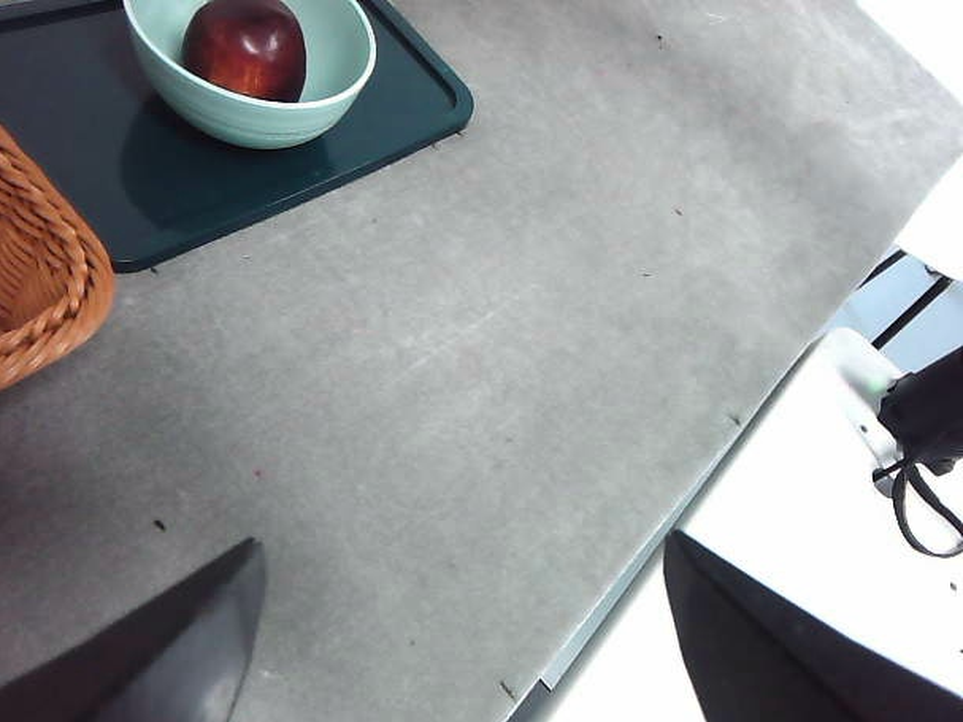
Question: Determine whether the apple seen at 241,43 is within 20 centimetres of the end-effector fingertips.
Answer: No.

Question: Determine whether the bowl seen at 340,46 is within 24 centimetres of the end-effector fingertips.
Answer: No.

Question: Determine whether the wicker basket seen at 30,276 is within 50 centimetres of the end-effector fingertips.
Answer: Yes.

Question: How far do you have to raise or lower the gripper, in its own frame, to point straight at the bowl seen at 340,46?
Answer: Up: 10.4 centimetres.

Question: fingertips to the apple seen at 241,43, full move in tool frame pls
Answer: Left: 10.8 centimetres, up: 10.1 centimetres, forward: 27.5 centimetres.

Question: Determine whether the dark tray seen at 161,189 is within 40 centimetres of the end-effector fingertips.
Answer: Yes.

